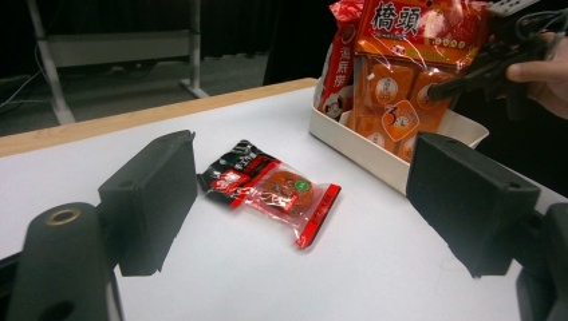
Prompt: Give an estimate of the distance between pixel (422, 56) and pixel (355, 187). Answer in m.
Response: 0.202 m

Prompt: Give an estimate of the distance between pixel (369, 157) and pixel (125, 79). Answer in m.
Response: 1.985 m

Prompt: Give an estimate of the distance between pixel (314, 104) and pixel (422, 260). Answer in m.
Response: 0.271 m

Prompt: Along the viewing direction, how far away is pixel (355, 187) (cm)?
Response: 40.0 cm

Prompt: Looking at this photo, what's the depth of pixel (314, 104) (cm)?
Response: 46.9 cm

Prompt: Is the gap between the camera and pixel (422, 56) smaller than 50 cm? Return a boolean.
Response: true

